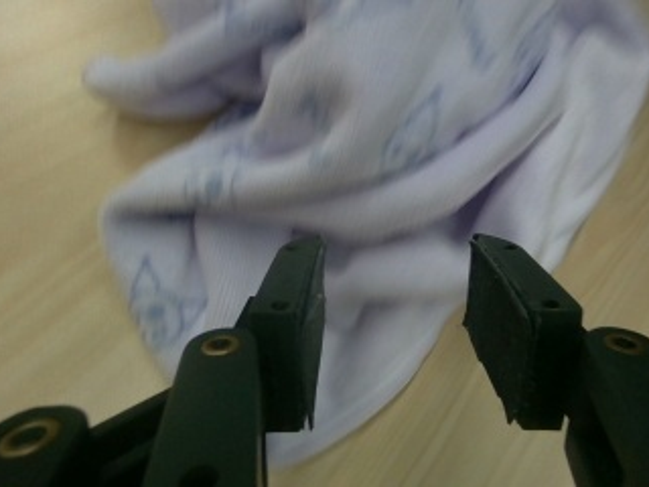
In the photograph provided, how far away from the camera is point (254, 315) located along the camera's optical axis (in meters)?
0.074

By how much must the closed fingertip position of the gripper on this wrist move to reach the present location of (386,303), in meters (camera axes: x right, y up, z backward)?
(0.006, -0.015, -0.055)

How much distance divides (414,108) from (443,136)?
1.5 cm

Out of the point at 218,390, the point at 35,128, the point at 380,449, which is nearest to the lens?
the point at 218,390

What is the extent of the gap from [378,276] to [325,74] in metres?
0.072

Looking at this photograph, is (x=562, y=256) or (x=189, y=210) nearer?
(x=189, y=210)

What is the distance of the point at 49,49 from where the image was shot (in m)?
0.210

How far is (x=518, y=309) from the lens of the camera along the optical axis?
0.072 meters

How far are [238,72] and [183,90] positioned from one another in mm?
25

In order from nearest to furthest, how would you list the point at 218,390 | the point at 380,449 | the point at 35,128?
1. the point at 218,390
2. the point at 380,449
3. the point at 35,128

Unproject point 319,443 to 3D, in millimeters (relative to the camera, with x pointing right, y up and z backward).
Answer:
(-2, -67, -149)

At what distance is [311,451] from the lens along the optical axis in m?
0.147

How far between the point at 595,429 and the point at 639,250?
0.190 meters

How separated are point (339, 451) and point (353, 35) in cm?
13.8

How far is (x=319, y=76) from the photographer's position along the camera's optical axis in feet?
0.471

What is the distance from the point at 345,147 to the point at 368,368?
79mm

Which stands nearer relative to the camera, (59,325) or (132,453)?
(132,453)

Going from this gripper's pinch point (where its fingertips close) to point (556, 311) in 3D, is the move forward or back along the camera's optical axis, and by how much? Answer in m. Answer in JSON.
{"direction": "back", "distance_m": 0.046}

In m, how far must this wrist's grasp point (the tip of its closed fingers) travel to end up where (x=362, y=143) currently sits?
0.050

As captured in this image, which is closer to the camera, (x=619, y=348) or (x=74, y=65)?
(x=619, y=348)

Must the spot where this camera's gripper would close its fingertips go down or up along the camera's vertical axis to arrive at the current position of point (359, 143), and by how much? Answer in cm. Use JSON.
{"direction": "up", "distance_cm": 4.0}

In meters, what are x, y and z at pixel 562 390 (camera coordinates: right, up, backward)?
(0.039, -0.024, -0.069)

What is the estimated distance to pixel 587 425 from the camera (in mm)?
63

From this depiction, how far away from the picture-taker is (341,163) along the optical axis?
0.144 metres

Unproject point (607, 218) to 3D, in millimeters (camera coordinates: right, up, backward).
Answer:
(145, 13, -215)

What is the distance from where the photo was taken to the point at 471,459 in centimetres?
15.4

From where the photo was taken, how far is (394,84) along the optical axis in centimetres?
14.1
